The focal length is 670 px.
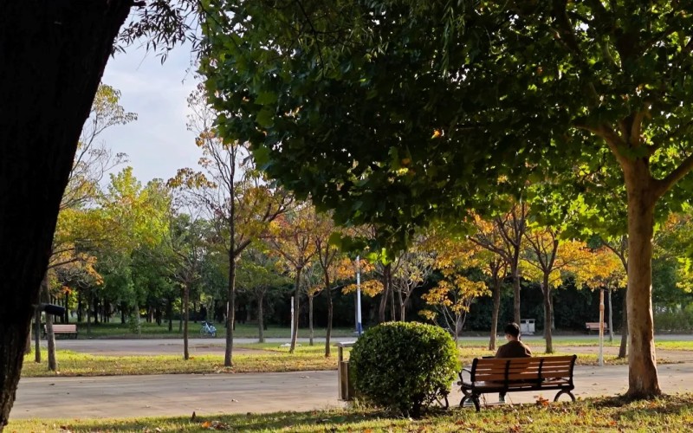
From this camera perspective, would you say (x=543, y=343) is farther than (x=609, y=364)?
Yes

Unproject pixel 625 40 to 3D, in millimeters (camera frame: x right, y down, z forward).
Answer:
(3911, -2468, 9391)

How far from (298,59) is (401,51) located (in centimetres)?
110

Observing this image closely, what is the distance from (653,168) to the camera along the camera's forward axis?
39.3 ft

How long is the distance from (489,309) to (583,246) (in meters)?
25.0

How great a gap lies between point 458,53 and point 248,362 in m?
15.8

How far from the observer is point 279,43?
6895mm

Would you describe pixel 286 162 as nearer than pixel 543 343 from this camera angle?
Yes

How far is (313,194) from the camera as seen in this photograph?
751 cm

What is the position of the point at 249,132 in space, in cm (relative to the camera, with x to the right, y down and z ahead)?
(-117, -100, 806)

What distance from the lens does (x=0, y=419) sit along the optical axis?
2.71 meters

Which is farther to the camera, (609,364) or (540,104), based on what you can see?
(609,364)

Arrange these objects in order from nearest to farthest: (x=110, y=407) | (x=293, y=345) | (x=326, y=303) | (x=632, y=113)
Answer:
(x=632, y=113)
(x=110, y=407)
(x=293, y=345)
(x=326, y=303)

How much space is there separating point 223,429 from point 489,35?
5737 mm

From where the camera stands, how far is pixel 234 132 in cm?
826

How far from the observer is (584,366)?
20031 mm

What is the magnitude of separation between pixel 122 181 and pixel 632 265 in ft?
76.9

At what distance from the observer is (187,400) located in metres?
12.6

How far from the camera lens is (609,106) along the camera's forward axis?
8133mm

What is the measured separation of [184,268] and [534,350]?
47.4ft

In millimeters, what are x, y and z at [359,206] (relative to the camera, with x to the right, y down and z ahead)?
(147, -109, 7320)

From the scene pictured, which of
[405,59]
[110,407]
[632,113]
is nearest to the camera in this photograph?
[405,59]

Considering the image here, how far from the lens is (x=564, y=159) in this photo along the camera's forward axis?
10367mm
